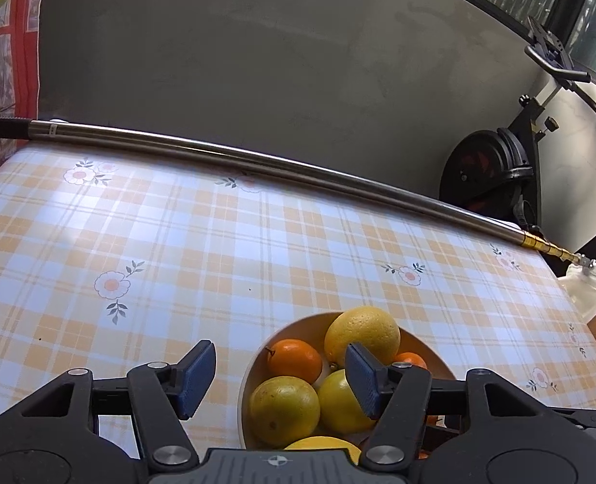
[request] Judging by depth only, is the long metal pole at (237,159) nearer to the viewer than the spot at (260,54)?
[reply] yes
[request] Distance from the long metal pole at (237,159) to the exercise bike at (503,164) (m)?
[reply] about 1.094 metres
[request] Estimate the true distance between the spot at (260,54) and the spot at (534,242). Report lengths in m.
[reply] about 1.106 metres
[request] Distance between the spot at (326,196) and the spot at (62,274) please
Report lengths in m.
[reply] about 0.337 metres
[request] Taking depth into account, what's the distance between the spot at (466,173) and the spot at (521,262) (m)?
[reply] about 0.897 metres
